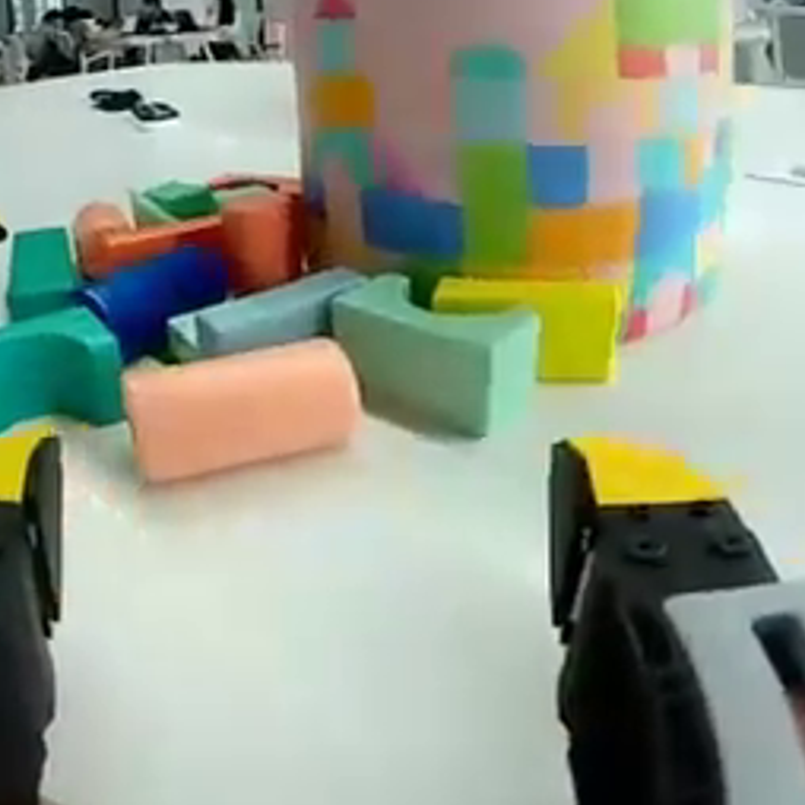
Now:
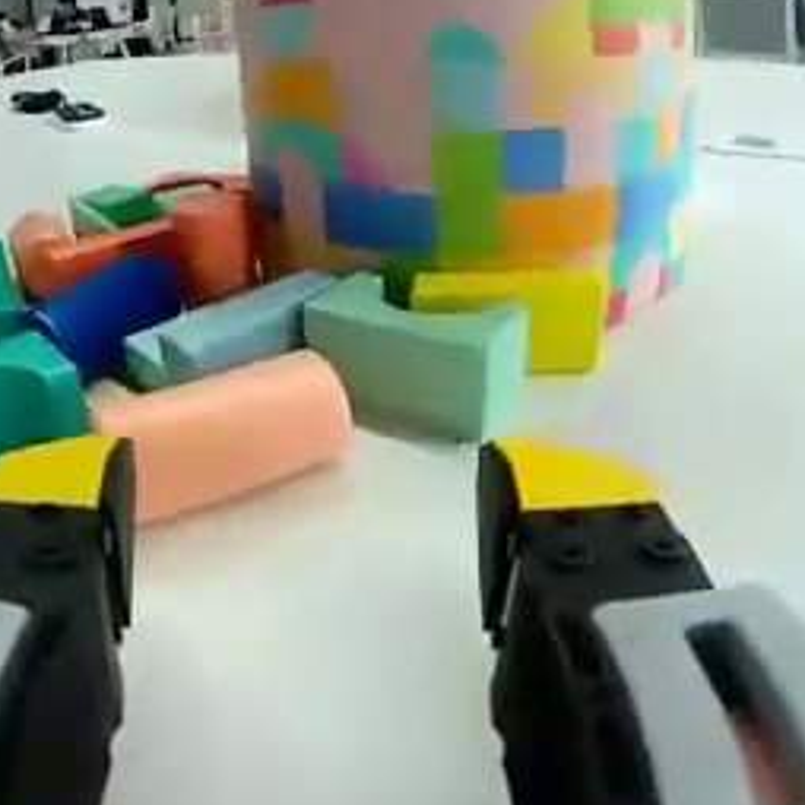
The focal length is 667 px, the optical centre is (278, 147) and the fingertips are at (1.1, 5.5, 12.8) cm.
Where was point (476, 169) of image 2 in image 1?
[502, 181]
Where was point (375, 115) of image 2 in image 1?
[407, 126]
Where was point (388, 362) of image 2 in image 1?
[401, 357]
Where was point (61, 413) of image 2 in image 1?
[100, 379]
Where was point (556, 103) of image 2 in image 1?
[580, 121]
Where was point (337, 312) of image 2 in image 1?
[360, 307]
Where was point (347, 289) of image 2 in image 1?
[374, 287]
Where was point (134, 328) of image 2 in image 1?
[179, 310]
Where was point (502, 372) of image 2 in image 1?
[508, 373]
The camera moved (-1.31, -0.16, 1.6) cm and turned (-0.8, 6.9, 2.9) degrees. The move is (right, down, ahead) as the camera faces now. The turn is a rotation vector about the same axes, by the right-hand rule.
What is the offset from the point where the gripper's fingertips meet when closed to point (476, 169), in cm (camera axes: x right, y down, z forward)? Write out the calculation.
Match in image 1: (502, 181)
Lens distortion: small
Corrected for the turn = (502, 181) rotated by (0.8, -6.9, -2.9) degrees = (417, 162)
Disparity in x = 417 - 476 = -59 px
Pixels from centre = 417 - 278 = 139 px
Depth = (focal length * move right - pixels from centre * move ahead) / disparity = (667 * (-1.31) - 139 * 1.6) / (-59) = (-873.77 - 222.4) / (-59) = -1096.17 / (-59) = 18.6 cm
Right of the camera: about 5.7 cm
Down from the camera: about 0.6 cm
Offset = (right, down, depth) - fingertips = (5.7, 0.6, 18.6) - (1.1, 5.5, 12.8) = (4.6, -4.9, 5.8) cm
Between the fingers? no
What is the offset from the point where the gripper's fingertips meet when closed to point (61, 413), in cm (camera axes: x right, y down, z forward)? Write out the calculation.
Match in image 1: (100, 379)
Lens distortion: too large to triangulate
Depth: about 16.2 cm
Right of the camera: about -5.8 cm
Down from the camera: about 7.1 cm
Offset = (right, down, depth) - fingertips = (-5.8, 7.1, 16.2) - (1.1, 5.5, 12.8) = (-6.9, 1.6, 3.4) cm
Between the fingers? no
